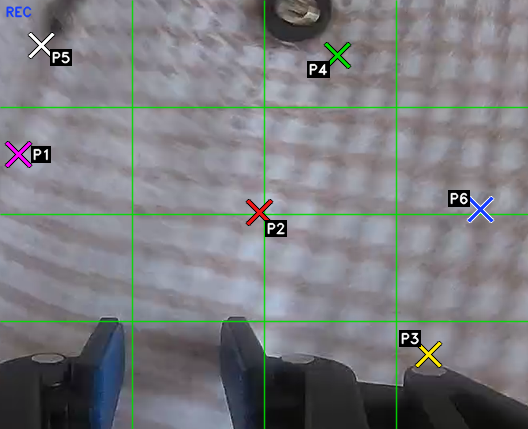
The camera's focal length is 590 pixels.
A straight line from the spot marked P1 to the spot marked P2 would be 11 centimetres long.
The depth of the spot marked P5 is 25 centimetres.
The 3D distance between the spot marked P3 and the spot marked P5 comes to 20 centimetres.
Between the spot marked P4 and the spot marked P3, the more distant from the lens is the spot marked P4.
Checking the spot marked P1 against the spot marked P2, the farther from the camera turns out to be the spot marked P1.
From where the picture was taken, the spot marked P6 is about 17 centimetres away.
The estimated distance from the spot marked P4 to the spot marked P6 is 7 centimetres.
